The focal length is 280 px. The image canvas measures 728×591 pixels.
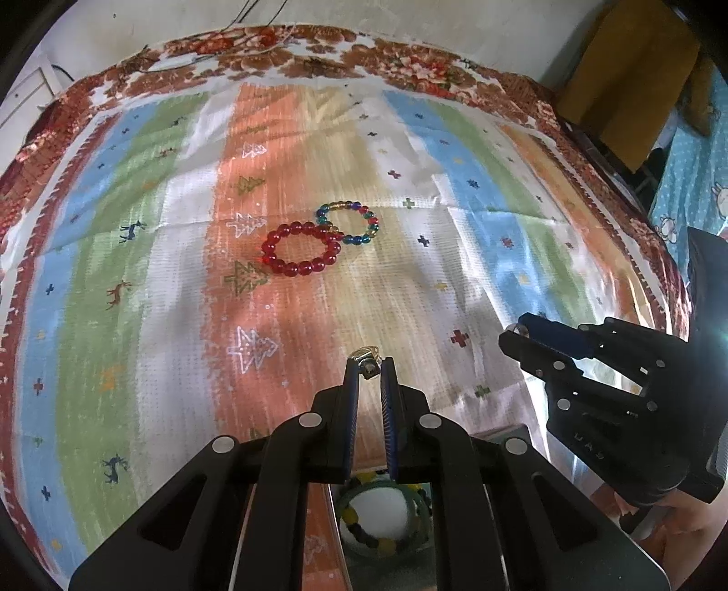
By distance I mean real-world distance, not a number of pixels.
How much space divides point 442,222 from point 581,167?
2.696 ft

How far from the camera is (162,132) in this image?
307mm

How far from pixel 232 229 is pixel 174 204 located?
0.091 m

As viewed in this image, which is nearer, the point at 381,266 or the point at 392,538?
the point at 392,538

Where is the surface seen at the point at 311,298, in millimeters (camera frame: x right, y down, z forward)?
(-52, -2, 249)

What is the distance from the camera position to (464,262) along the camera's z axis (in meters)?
0.312

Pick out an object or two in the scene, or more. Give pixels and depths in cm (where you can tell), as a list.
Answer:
- multicolour bead bracelet [349,223]
- red bead bracelet [300,248]
- container [387,518]: 16.8 cm

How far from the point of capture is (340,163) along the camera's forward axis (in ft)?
1.132

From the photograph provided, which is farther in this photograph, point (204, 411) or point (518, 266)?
point (518, 266)

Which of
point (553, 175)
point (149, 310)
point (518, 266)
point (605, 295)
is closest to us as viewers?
point (149, 310)

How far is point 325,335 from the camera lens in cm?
23.6

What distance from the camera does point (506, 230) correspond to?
0.369 metres

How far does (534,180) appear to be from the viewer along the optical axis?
504mm

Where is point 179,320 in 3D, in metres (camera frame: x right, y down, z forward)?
(-0.165, 0.018, 0.203)

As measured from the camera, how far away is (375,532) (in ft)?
0.526

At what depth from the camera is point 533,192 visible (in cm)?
46.8

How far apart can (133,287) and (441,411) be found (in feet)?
1.027

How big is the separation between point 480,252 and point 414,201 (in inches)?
4.16
